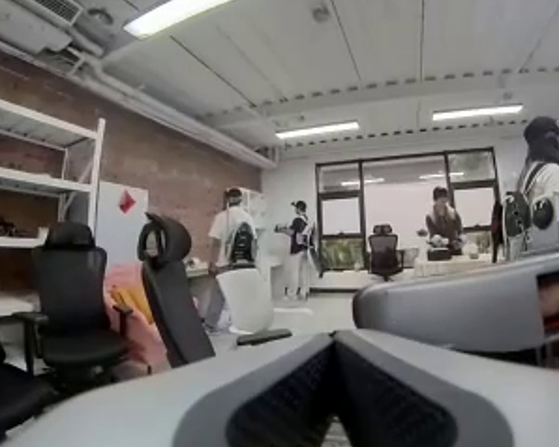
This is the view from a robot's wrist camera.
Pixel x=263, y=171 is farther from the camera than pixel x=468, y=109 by 7.3 ft.
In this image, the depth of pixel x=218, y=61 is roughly 8.0 ft.
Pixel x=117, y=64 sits 7.8 ft from the camera.
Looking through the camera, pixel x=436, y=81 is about 8.2 ft away.
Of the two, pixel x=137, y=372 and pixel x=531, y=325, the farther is pixel x=137, y=372.
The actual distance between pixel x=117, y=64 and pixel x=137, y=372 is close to 8.7 ft.
